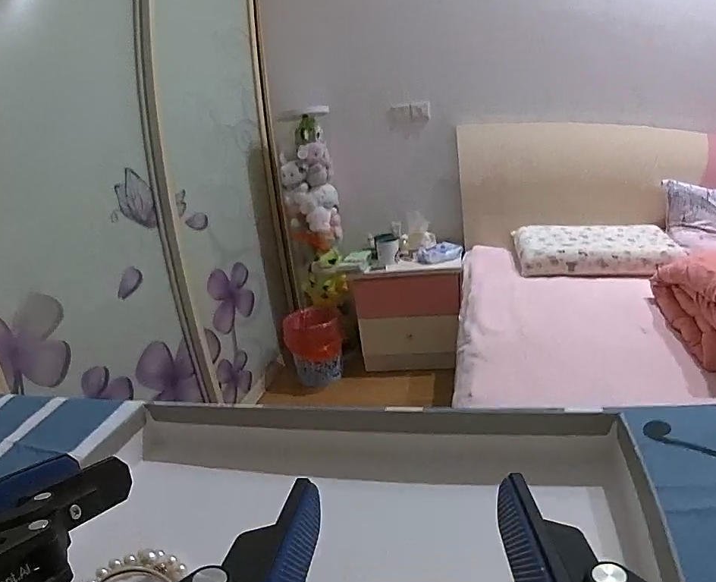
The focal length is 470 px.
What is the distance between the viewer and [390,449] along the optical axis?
26.6 cm

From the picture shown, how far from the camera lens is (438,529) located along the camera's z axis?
21.1 centimetres

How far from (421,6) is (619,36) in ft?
2.958

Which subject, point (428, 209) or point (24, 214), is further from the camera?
point (428, 209)

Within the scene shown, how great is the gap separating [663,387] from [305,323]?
147.9 cm

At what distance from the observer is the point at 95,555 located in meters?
0.215

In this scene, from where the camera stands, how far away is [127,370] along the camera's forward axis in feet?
4.138

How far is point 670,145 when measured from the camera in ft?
5.510

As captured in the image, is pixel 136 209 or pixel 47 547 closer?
pixel 47 547

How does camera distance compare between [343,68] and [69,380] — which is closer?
[69,380]

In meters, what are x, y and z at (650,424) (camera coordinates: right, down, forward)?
(0.195, 0.084, 0.260)

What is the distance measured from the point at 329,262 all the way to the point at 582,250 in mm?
1066

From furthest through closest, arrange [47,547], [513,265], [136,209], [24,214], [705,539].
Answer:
[513,265] > [136,209] > [24,214] > [705,539] > [47,547]

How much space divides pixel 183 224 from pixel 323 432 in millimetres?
1440

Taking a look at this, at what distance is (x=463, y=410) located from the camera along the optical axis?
0.261 meters

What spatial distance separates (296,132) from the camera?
2.036 metres

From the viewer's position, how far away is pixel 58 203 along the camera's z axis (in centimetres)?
103.8

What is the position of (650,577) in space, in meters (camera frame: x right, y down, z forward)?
(0.121, 0.116, 0.140)

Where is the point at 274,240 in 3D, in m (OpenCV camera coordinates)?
(-0.404, -0.253, 2.257)

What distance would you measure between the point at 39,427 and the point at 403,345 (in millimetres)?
1653

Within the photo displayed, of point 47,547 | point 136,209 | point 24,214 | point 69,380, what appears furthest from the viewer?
point 136,209

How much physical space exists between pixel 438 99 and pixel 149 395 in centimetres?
166.8

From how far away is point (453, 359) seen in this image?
74.91 inches
